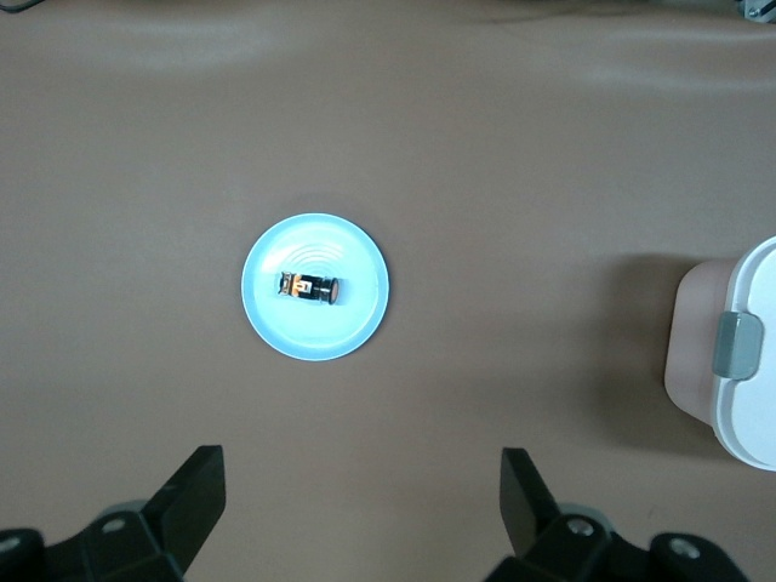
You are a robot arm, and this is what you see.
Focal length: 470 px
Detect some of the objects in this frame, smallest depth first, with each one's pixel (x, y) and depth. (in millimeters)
white plastic container: [720, 371]; 457 mm
black battery: [303, 286]; 571 mm
blue plate: [315, 244]; 599 mm

